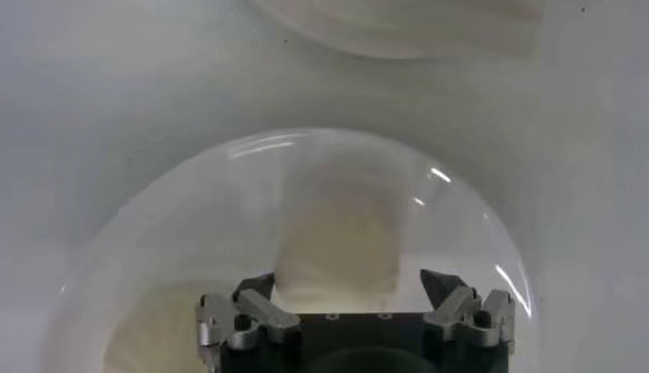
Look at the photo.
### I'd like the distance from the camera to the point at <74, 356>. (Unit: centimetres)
20.6 centimetres

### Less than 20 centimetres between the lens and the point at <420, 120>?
no

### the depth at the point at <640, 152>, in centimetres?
27.8 centimetres

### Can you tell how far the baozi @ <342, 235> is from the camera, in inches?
9.2 inches

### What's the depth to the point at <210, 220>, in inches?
8.6 inches

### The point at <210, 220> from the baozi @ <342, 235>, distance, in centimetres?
8.1 centimetres

